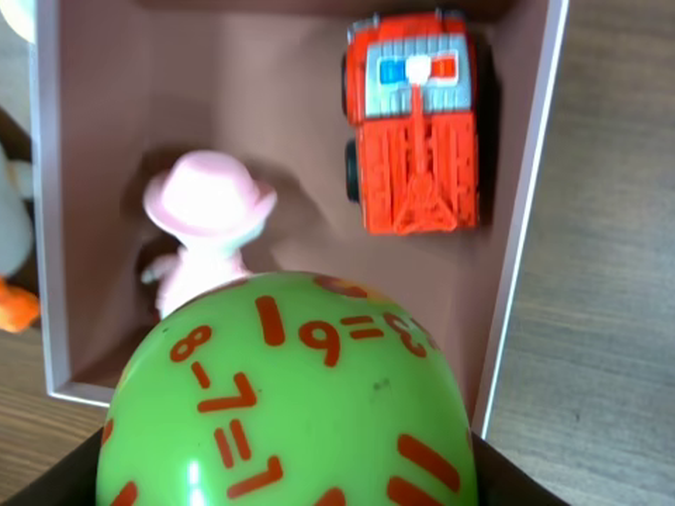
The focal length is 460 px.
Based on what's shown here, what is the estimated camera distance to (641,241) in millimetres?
257

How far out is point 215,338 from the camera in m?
0.062

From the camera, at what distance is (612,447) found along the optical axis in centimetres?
28.1

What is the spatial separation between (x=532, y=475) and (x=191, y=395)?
0.961 feet

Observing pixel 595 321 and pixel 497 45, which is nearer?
pixel 497 45

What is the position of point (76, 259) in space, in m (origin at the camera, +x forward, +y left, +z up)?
(0.201, 0.121, -0.003)

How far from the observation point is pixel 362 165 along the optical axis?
0.642ft

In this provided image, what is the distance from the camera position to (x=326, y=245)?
26.6cm

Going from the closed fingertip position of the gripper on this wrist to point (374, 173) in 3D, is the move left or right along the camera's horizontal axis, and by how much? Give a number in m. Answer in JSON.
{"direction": "right", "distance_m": 0.024}

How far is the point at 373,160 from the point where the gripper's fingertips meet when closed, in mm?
121

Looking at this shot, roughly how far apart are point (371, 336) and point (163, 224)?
168mm

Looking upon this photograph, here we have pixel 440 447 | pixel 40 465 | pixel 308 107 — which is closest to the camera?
pixel 440 447

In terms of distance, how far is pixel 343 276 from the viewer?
26.9 centimetres

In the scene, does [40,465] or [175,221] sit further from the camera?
[40,465]

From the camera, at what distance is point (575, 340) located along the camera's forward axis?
27.0 cm

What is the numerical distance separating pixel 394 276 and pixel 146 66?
0.186 m

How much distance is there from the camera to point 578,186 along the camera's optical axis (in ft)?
0.831

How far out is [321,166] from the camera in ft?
0.845

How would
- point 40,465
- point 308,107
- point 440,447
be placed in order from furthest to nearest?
1. point 40,465
2. point 308,107
3. point 440,447

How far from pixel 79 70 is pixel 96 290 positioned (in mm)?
103

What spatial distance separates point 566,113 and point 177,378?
25.1 cm

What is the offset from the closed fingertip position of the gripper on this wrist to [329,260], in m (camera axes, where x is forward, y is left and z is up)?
(0.174, -0.004, 0.030)

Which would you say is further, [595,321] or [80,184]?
[595,321]

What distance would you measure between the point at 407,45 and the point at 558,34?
2.07 inches

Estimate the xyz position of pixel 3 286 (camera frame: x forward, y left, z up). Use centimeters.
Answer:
(25.3, 19.9, -2.0)

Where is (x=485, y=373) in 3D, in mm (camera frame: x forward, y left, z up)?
(189, -59, -48)

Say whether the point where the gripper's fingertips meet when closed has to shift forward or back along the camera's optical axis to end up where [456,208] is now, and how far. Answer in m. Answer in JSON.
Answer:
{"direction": "forward", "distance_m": 0.094}
